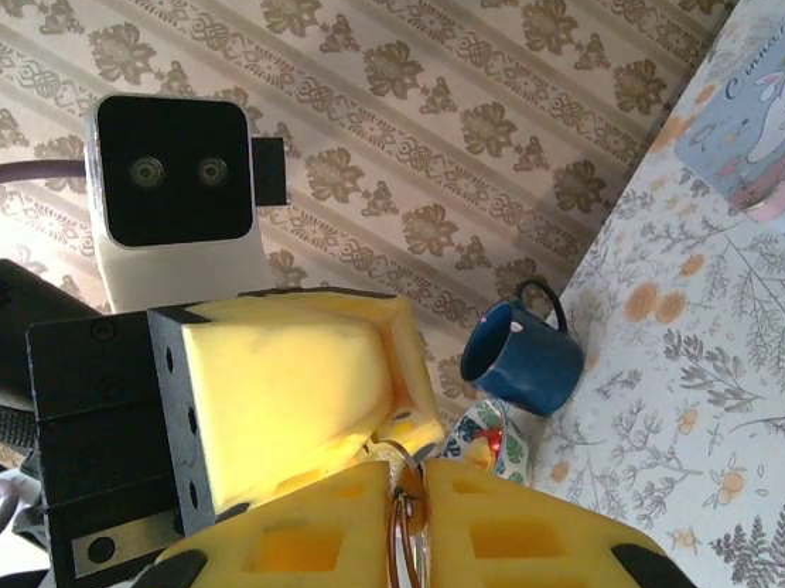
**Question:** Can you tell me the distance from the gripper's fingers to the pastel cartoon tin at [778, 108]? Roughly is fine.
**Answer:** 351 millimetres

